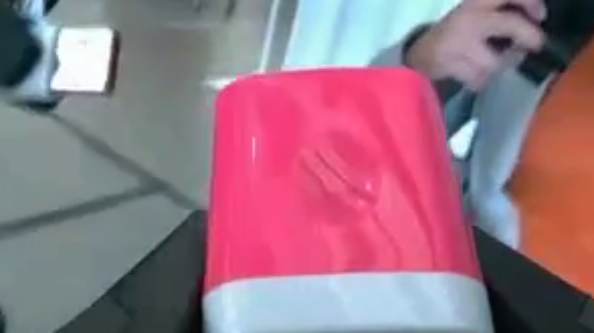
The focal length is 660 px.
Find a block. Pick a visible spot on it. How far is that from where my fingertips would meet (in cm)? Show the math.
Where the fingertips would meet: pixel (317, 240), depth ≈ 11.0 cm
Block: pixel (344, 202), depth ≈ 7.7 cm
Forward = object depth - fingertip depth = 7.7 - 11.0 = -3.3 cm
Right of the fingertips ≈ 0.0 cm
Down from the fingertips ≈ -1.0 cm
Total distance = sqrt(forward^2 + right^2 + down^2) = sqrt((-3.3)^2 + 0.0^2 + (-1.0)^2) = 3.4 cm
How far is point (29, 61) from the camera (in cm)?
12.9
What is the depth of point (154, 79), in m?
3.21
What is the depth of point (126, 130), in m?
2.58
